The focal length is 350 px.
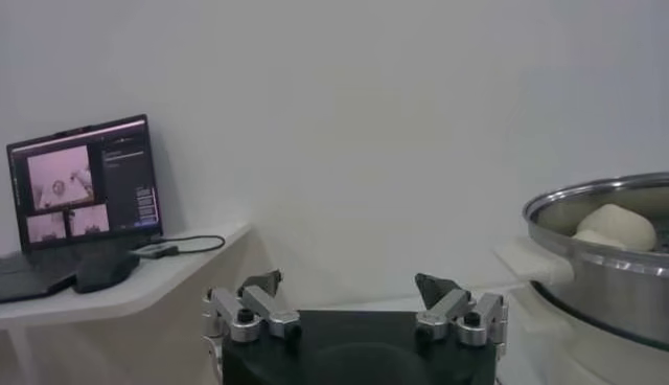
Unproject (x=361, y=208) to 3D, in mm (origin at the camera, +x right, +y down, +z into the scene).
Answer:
(50, 29, 691)

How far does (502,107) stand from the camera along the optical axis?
62.4 centimetres

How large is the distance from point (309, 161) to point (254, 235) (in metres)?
0.201

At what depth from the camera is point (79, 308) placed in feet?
1.319

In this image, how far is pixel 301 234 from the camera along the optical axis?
719 millimetres

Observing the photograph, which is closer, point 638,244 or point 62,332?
point 638,244

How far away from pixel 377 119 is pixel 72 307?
0.546 m

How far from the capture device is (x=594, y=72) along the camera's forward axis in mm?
592

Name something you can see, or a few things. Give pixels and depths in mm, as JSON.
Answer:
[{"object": "laptop screen", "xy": [85, 179], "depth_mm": 731}, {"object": "side table", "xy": [157, 279], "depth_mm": 450}]

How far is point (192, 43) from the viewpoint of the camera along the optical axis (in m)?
0.699

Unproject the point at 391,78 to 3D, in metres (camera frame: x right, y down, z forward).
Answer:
(0.104, -0.216, 0.647)

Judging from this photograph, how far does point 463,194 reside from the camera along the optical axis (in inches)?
25.80

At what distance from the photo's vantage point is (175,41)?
0.704m

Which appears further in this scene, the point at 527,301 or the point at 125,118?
the point at 125,118

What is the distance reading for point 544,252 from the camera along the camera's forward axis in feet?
1.079

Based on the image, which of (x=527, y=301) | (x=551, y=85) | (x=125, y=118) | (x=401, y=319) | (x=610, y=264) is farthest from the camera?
(x=125, y=118)

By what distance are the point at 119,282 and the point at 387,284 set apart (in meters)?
0.470

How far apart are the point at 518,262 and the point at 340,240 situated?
413mm
